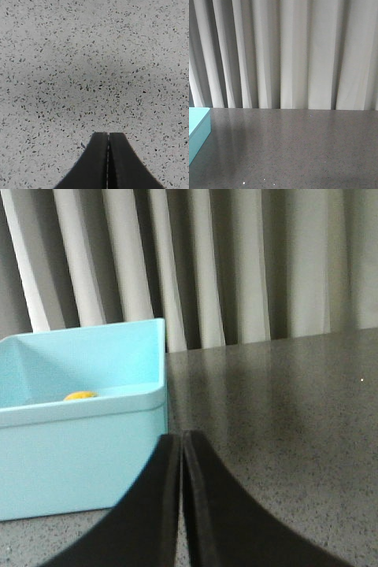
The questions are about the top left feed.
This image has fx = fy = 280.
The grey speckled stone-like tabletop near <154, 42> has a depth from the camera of 10 inches.
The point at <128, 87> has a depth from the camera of 10 inches.
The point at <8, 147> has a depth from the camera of 9 inches.
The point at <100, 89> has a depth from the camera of 10 inches.
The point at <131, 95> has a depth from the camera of 10 inches.
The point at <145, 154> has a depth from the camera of 9 inches.
